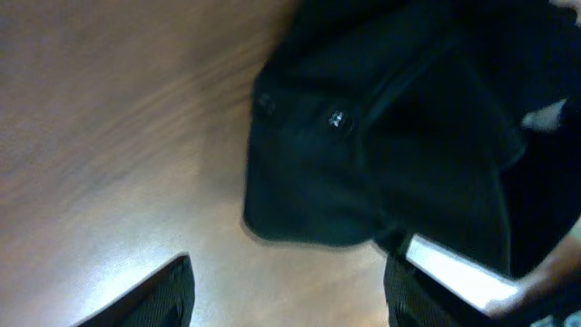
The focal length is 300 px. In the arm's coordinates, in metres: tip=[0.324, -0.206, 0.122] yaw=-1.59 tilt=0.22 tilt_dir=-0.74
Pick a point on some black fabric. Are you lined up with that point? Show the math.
Black fabric: at (428, 66)
Where the gripper would land: (265, 162)
Error right in the picture ≈ 0.103 m
Error up in the picture ≈ 0.066 m
Picture right, in the arm's axes = (cos(yaw), sin(yaw)) = (cos(-1.59), sin(-1.59)) = (-0.019, -1.000)
Picture up, in the arm's axes = (-sin(yaw), cos(yaw)) = (1.000, -0.019)
Move = error right × picture right + error up × picture up = 0.103 × (-0.019, -1.000) + 0.066 × (1.000, -0.019) = (0.064, -0.104) m
Target = tip + move = (0.324, -0.206) + (0.064, -0.104) = (0.388, -0.310) m
Distance to move = √(0.064² + (-0.104)²) = 0.122 m
Lined up (within 0.02 m)? 0.122 ≥ 0.02, so no
